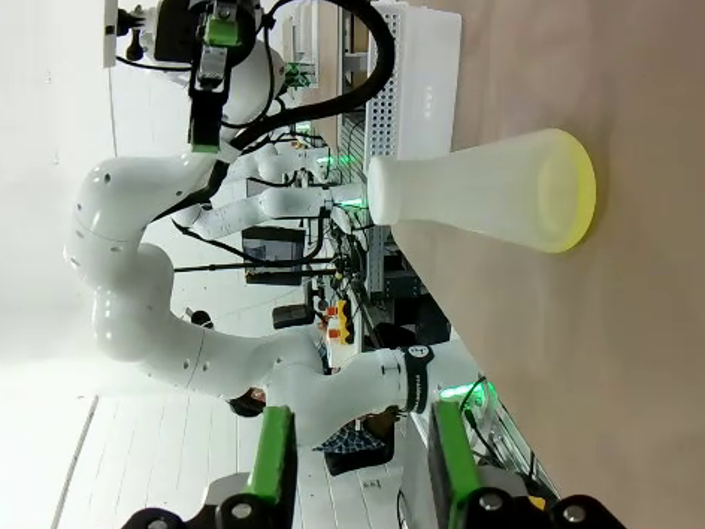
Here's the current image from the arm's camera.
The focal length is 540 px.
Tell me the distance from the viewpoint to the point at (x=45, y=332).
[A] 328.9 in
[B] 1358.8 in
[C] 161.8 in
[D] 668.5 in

C

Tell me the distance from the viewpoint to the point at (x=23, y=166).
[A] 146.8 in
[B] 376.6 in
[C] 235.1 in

A

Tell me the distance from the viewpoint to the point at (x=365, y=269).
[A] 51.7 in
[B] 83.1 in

B

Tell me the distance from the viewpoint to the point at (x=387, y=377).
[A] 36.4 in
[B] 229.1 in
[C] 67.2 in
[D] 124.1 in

A

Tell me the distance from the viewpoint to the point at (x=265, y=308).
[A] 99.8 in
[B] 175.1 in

B

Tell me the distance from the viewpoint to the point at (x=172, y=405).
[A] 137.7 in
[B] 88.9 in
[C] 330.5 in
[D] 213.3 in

A

